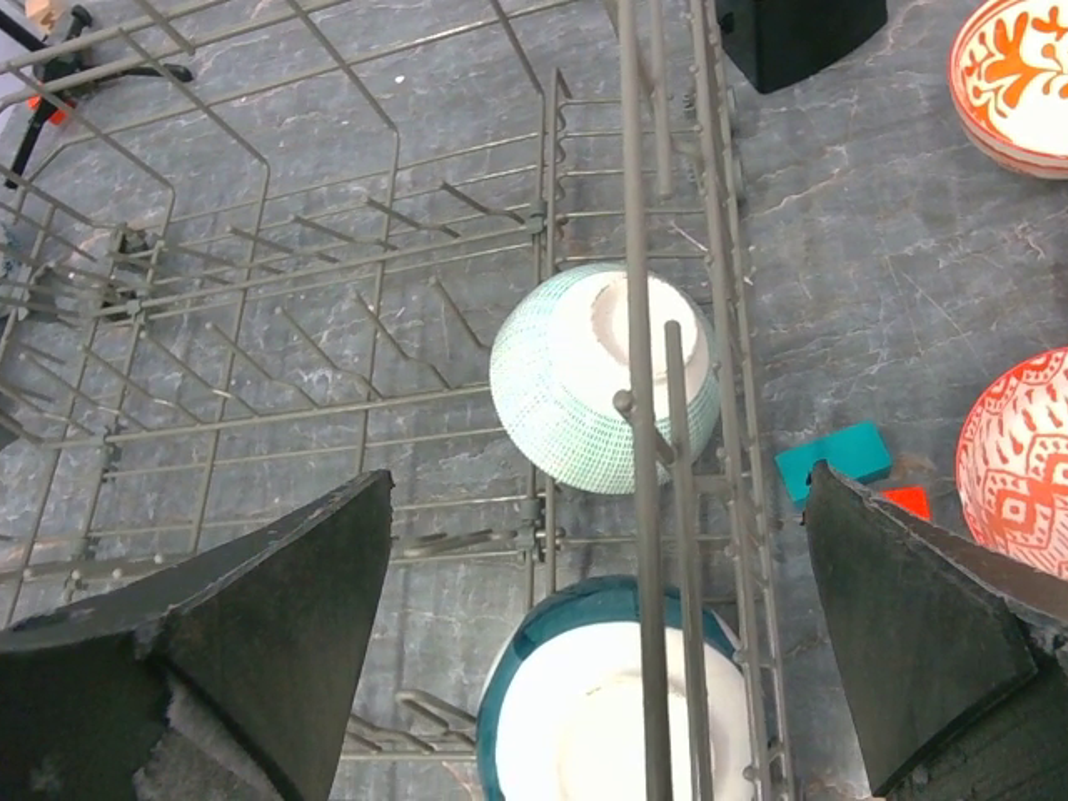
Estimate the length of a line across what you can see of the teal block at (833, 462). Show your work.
Real size ~ 5.0 cm
Endpoints: (783, 479), (884, 446)
Apparent size = sqrt((884 - 783)**2 + (479 - 446)**2) = 106 px
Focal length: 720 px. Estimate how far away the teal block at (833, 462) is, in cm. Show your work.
Depth = focal length * real size / apparent size = 720 * 5.0 / 106 = 34.0 cm
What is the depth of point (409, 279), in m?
0.493
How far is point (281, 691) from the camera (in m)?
0.098
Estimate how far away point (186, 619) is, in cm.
7.6
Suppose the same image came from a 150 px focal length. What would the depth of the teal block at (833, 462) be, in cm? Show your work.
Depth = focal length * real size / apparent size = 150 * 5.0 / 106 = 7.1 cm
